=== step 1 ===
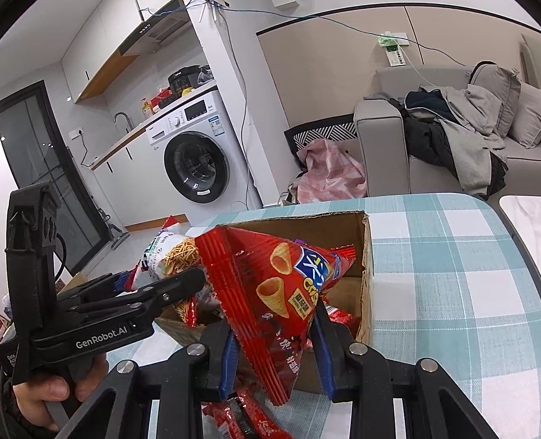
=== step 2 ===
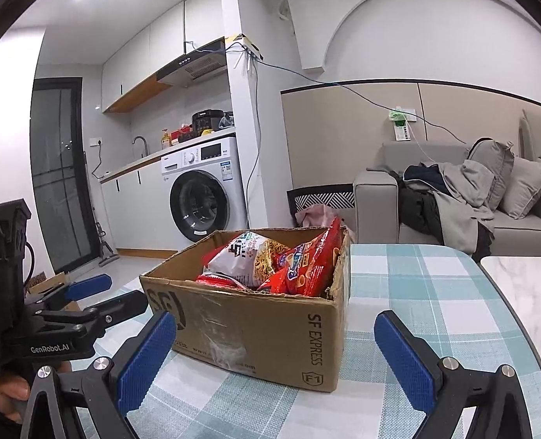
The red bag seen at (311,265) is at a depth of 22.9 cm.
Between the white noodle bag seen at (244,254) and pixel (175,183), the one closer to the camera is the white noodle bag seen at (244,254).
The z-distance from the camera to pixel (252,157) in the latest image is 171.5 cm.
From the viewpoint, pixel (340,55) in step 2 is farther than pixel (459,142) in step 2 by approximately 29.3 cm.
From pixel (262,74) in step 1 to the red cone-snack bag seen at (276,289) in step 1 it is 219.3 cm.
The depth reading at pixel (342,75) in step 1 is 182.7 cm.
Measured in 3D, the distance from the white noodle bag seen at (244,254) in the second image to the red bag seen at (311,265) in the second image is 8.7 cm.
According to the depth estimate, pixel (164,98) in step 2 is 282.1 cm from the camera.
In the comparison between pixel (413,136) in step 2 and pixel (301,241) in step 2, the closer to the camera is pixel (301,241) in step 2.
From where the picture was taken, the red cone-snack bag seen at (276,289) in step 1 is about 8.1 cm away.
